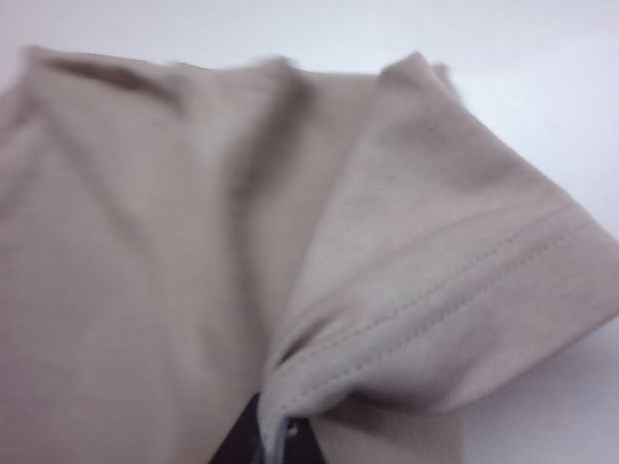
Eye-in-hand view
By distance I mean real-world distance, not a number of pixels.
How far from the spot at (141,143) is the spot at (156,455)? Answer: 0.145 m
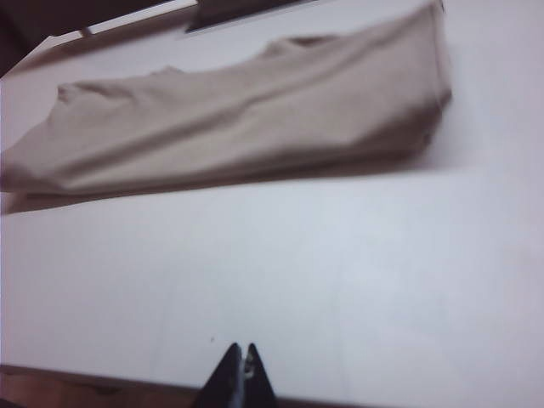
How far from the spot at (385,99) is the spot at (266,157)? Answer: 0.111 m
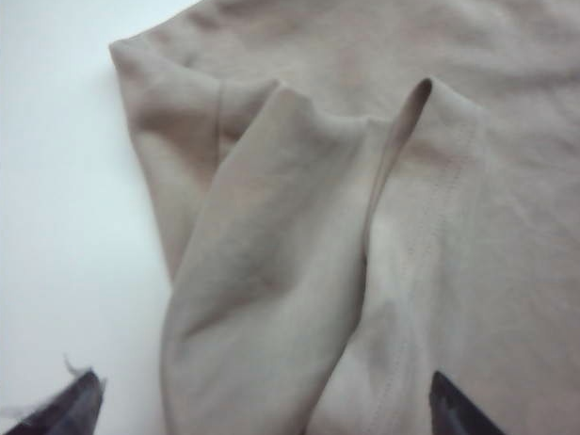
How far from the spot at (33,214) is the spot at (441,67)? Answer: 0.176 m
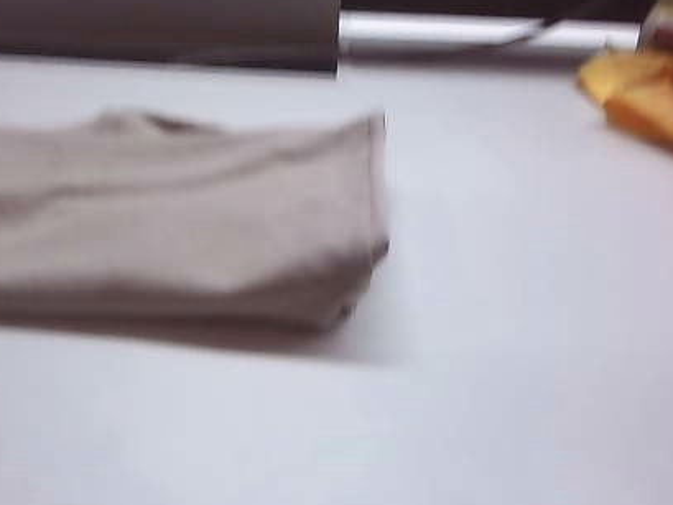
How far from the spot at (107,48) is the spot at (538,162)? Answer: 0.442 m
